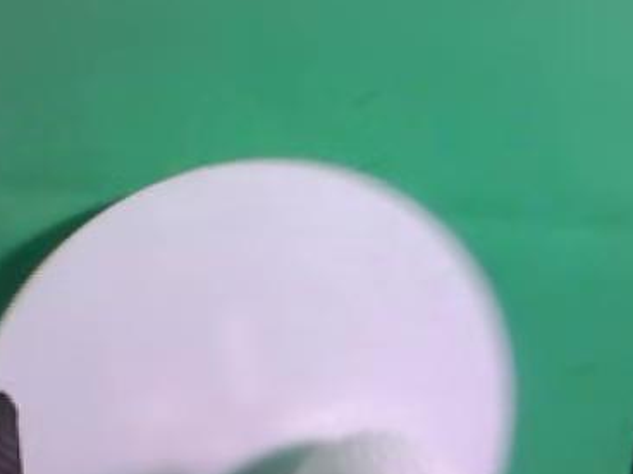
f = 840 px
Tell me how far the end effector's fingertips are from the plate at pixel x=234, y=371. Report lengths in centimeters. About 7.4 cm from the plate at pixel x=234, y=371.
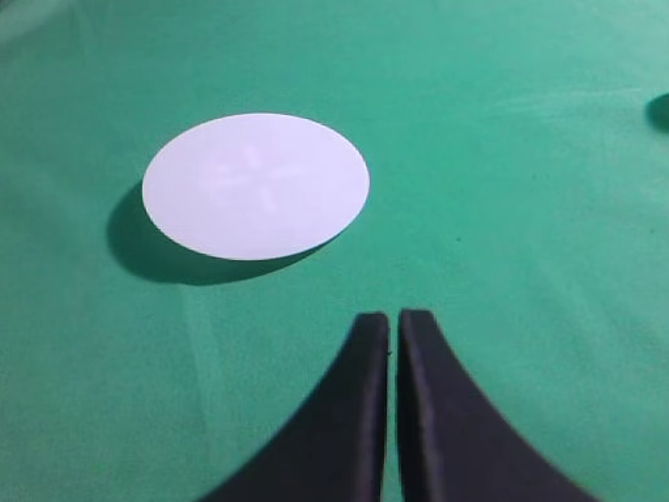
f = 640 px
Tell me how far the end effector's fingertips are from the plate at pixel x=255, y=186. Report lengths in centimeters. About 23.6 cm from the plate at pixel x=255, y=186.
